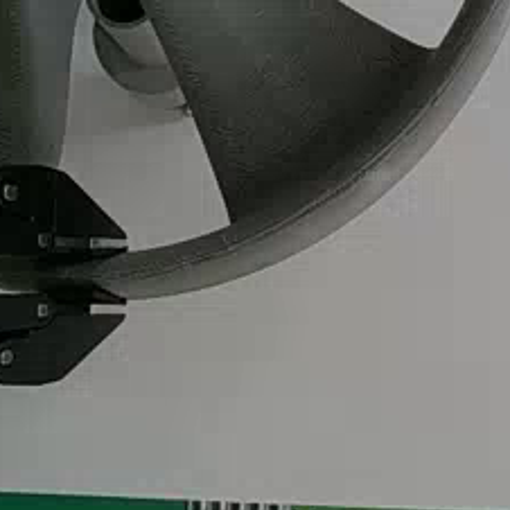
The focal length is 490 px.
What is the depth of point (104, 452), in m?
0.341
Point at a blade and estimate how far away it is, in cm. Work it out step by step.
Location: (292, 73)
Edge pixels: (193, 111), (387, 30)
Size in pixels = √((387 - 193)² + (111 - 30)²) = 210 px
Real size ≈ 6.8 cm
Distance = focal length × real size / size in pixels = 490 × 6.8 / 210 = 15.9 cm
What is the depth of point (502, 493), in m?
0.342
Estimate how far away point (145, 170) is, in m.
0.342
